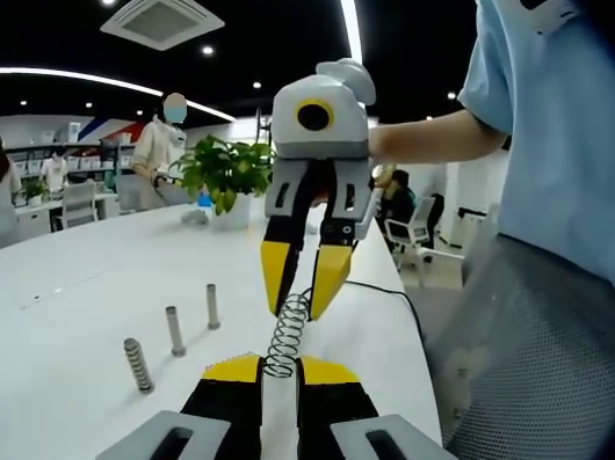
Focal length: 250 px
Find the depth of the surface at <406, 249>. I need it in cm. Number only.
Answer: 269.7
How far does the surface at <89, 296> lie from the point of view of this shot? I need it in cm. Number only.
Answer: 27.1
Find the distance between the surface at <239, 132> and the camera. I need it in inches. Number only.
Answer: 211.3
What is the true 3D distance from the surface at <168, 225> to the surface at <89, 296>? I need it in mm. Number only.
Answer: 596
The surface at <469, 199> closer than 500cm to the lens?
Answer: Yep.
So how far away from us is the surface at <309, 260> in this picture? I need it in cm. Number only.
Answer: 56.7
